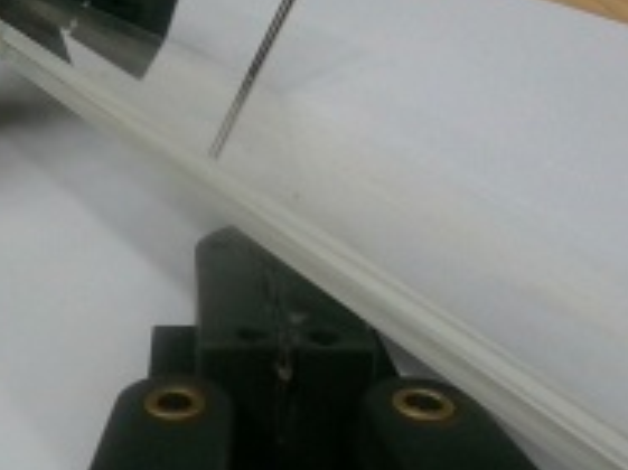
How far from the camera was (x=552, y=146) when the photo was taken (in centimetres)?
35.4

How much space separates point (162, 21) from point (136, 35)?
0.54 inches

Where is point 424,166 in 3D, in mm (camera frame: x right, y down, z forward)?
(48, -31, 347)

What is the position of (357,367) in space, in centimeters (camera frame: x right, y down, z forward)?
(0.4, 1.5, 8.2)

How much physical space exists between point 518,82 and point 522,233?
0.107m

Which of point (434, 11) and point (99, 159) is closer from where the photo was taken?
point (99, 159)

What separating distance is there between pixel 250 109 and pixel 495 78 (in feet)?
0.408

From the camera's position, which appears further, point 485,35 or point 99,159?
point 485,35

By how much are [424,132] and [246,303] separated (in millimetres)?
286

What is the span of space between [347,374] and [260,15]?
400 mm

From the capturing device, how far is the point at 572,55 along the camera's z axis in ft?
1.327

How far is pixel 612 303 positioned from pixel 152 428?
0.254 metres

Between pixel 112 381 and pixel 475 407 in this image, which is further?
pixel 112 381

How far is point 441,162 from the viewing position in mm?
348

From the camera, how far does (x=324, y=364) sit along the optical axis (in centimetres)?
8.1

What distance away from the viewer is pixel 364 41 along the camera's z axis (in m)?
0.424

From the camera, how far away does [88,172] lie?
0.349 metres

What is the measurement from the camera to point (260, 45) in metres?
0.426

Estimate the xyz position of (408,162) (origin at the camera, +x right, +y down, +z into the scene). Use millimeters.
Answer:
(41, -33, 349)

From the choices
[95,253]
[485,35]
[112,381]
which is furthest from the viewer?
[485,35]

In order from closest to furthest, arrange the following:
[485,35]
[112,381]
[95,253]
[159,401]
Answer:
[159,401] < [112,381] < [95,253] < [485,35]

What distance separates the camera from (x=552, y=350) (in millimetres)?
275

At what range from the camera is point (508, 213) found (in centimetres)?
32.5
